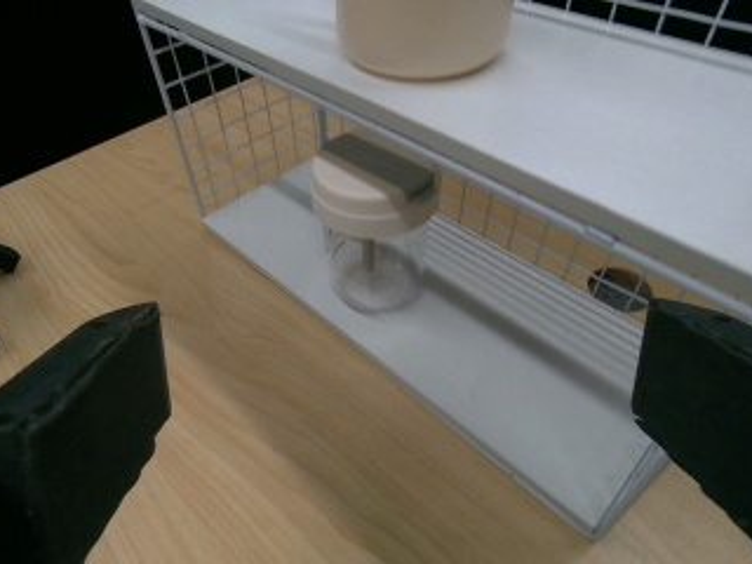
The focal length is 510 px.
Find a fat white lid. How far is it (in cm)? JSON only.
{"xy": [377, 198], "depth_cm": 29.4}
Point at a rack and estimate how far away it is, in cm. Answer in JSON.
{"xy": [642, 156], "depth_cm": 18.9}
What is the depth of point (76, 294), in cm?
43.2
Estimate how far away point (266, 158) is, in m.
0.559
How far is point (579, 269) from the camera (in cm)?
41.8
